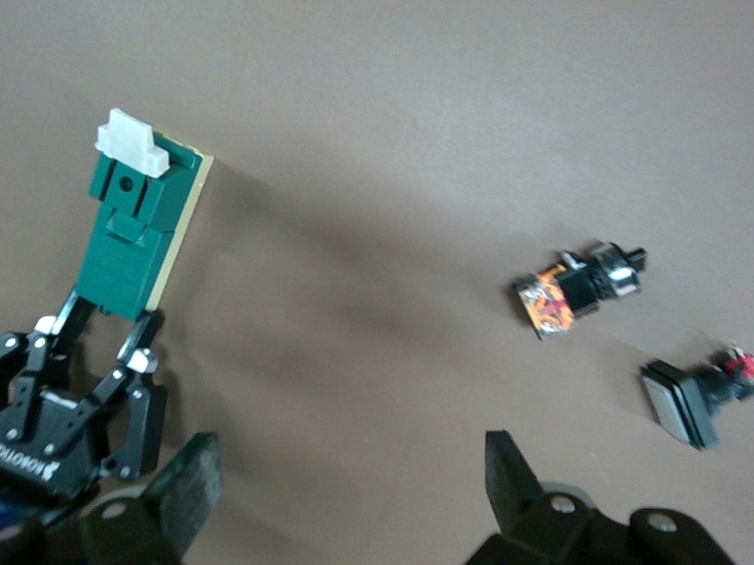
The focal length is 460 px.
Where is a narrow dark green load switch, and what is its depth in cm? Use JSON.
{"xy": [150, 177], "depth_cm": 25.8}
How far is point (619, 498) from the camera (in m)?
0.33
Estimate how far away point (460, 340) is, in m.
0.31
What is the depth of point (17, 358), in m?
0.30
